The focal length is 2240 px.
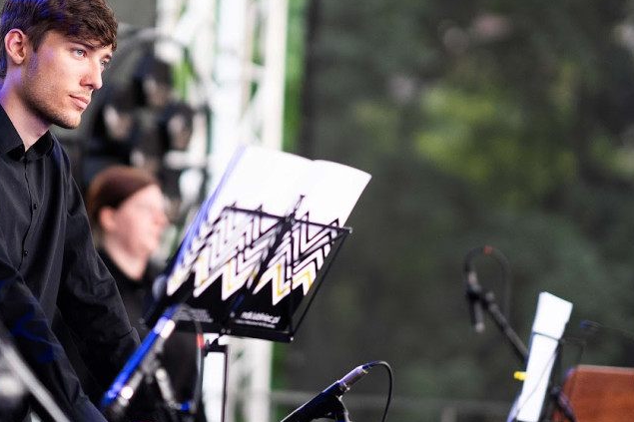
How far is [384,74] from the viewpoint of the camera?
2663 cm

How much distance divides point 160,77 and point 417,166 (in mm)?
14501

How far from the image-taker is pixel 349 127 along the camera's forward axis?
26.7 meters

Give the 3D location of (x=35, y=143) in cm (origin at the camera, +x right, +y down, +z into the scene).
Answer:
(-62, -15, 490)

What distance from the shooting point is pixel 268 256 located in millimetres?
4537

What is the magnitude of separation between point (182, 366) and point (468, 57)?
63.9 feet

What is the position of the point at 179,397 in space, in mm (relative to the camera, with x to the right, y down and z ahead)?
(-456, 618, 7426)

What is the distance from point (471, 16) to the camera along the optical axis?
26.5m

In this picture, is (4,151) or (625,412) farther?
(625,412)

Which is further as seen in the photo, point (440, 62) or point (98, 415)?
point (440, 62)

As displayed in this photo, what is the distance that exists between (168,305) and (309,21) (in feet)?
43.7

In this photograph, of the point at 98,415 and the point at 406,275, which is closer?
the point at 98,415

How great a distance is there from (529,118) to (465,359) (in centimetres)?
289

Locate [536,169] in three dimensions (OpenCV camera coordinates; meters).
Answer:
(2.52, -0.48, 25.82)

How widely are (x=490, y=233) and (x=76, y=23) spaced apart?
20981 millimetres

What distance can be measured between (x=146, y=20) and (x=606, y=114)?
11679 millimetres

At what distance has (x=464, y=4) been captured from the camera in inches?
1050

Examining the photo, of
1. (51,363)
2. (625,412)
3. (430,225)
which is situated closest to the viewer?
(51,363)

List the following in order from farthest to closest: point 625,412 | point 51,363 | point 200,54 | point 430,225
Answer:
point 430,225, point 200,54, point 625,412, point 51,363

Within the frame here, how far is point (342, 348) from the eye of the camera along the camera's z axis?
26.9 m

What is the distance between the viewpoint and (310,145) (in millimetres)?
16861

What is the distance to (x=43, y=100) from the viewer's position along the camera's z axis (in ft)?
15.4

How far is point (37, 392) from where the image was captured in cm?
347
